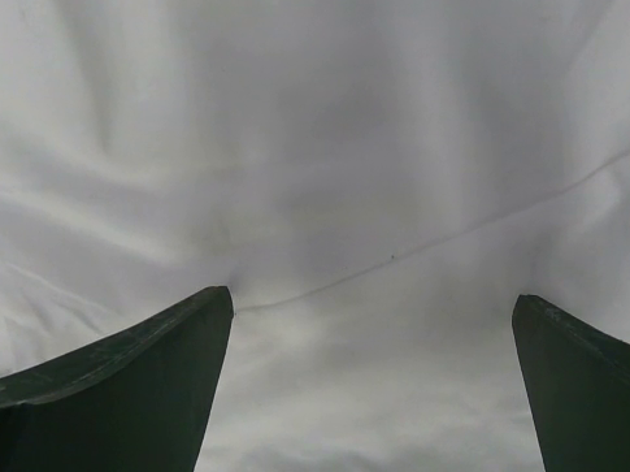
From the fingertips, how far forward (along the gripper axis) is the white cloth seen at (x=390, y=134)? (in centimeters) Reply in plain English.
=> About 3.5 cm along the axis.
